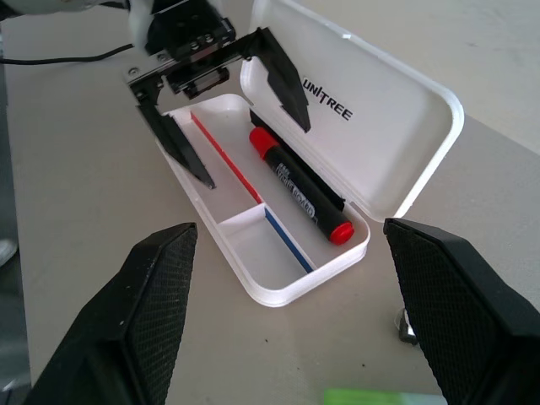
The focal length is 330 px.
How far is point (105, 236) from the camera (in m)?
0.24
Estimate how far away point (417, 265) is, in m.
0.08
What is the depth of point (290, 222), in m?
0.24
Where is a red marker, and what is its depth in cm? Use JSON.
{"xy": [323, 213], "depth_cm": 22.5}
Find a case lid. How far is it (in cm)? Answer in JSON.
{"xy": [386, 124], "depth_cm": 19.8}
